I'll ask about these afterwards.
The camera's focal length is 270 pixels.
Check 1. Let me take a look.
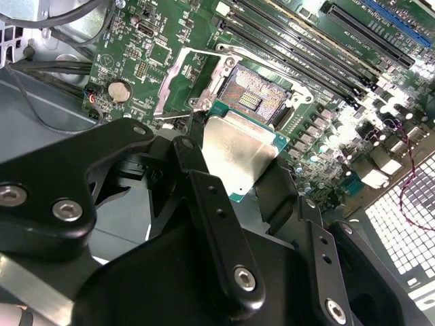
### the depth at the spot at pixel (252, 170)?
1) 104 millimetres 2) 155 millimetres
2

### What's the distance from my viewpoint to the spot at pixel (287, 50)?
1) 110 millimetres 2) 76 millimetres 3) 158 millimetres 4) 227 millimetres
4

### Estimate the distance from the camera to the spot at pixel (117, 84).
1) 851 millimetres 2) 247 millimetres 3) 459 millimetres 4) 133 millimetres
2

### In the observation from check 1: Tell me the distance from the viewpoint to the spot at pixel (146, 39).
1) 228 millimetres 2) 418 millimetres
1

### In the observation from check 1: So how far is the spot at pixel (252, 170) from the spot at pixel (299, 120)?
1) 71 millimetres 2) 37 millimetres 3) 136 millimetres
3

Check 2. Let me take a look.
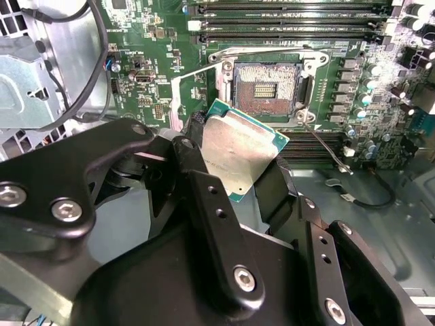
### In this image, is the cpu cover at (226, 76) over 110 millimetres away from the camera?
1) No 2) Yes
2

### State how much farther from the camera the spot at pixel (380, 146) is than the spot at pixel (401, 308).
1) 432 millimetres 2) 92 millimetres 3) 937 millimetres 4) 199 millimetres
4

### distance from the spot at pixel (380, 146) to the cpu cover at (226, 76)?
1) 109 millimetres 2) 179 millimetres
2

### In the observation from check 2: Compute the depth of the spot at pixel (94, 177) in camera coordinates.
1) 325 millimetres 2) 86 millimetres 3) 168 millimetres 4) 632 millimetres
2

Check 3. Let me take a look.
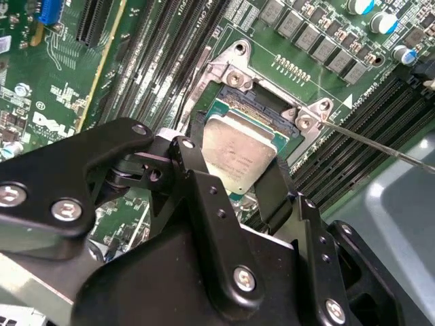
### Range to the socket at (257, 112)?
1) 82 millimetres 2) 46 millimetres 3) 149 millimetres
3

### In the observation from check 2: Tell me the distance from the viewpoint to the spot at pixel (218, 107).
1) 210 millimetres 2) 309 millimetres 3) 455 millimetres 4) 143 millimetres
4

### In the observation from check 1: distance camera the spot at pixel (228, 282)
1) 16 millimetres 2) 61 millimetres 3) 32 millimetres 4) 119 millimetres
2

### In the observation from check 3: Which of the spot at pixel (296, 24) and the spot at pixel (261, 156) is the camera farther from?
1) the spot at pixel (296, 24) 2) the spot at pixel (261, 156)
2

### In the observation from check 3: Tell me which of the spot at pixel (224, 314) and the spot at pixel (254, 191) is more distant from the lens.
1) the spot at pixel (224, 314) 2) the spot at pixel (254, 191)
2

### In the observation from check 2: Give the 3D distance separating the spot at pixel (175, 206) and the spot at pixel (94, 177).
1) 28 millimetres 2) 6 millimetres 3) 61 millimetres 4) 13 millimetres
1

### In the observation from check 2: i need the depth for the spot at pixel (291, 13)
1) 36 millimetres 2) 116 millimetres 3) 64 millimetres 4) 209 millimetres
4

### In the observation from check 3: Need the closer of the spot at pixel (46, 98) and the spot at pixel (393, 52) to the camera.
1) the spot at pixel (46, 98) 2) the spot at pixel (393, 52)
2

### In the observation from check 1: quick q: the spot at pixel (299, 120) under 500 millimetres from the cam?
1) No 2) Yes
2

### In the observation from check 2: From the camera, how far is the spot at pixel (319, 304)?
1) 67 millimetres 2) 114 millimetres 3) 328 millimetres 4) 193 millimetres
1

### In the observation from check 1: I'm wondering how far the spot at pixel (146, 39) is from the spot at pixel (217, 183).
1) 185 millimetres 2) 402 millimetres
1

